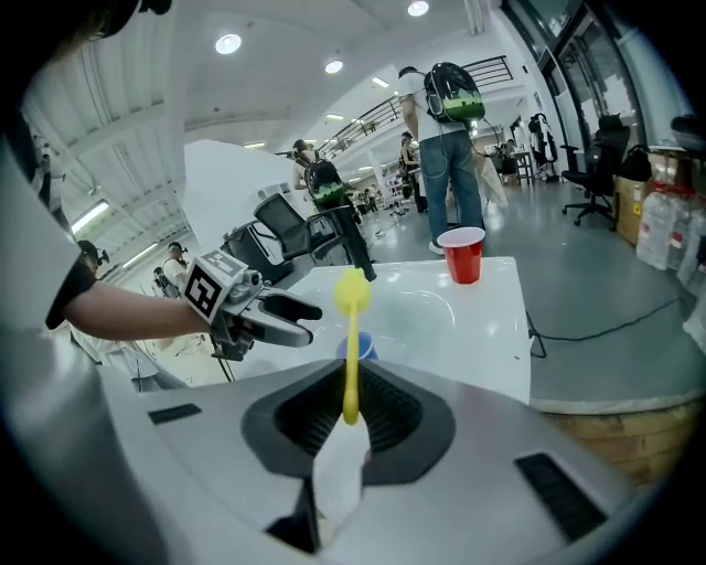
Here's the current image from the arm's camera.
Please report the distance between the lens and the yellow brush at <351, 342>. (in cm) 11.8
Now determine: the spot at pixel <388, 329> or the spot at pixel <354, 127>, which is farther from the camera? spot at pixel <354, 127>
From where this photo was taken, how far away is the spot at pixel <496, 276>? (in cm) 22.3
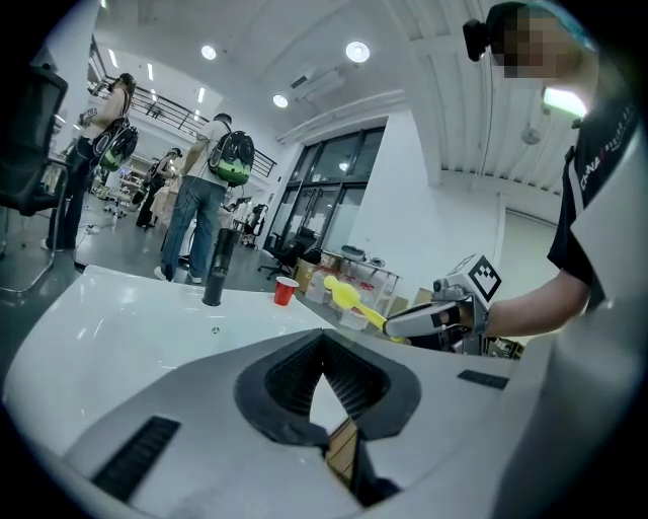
Please report the distance between the lens and the red cup at <286, 290>. (in cm) 46.5
Now determine: the spot at pixel <377, 243> or the brush at <344, 295>, which is farther from the camera? spot at pixel <377, 243>
From where this photo was taken, how far away is the spot at pixel <339, 196>? (in cm) 363.1
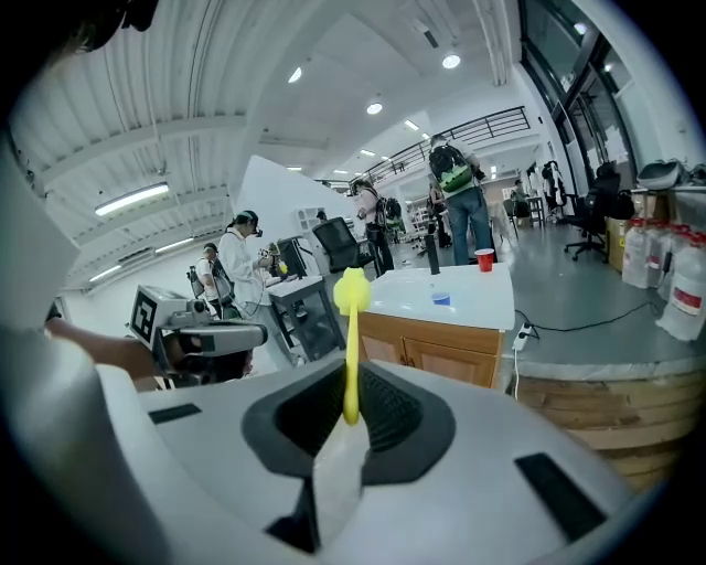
Please report the distance between the lens and the blue cup at <440, 298>. (in cm) 53.2
Now determine: the spot at pixel <424, 309> or the spot at pixel <286, 234>, which is farther from the camera? spot at pixel <286, 234>
From where this photo was taken, how far away is the spot at pixel <354, 262>? (in cm) 181.9
